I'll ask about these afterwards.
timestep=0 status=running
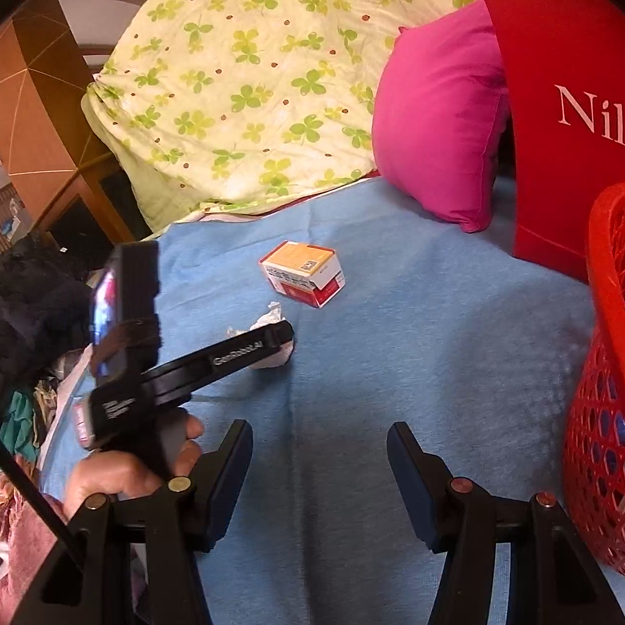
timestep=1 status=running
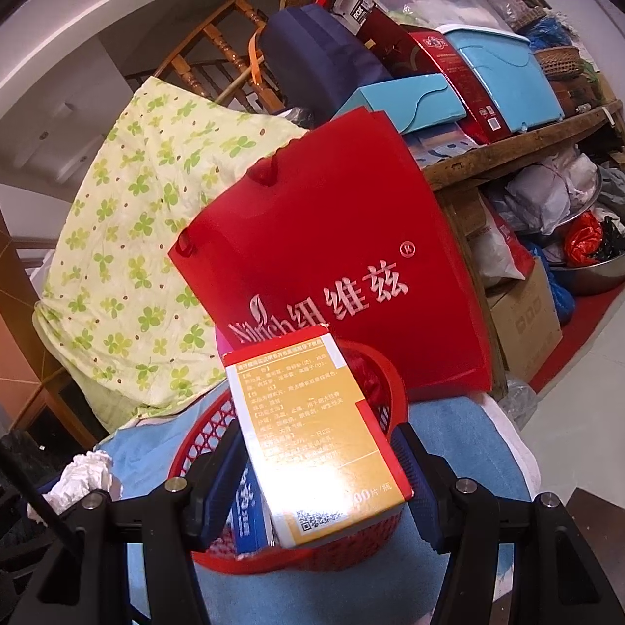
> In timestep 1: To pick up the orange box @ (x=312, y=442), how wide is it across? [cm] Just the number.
4.6
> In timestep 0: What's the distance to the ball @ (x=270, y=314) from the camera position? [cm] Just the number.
28.1
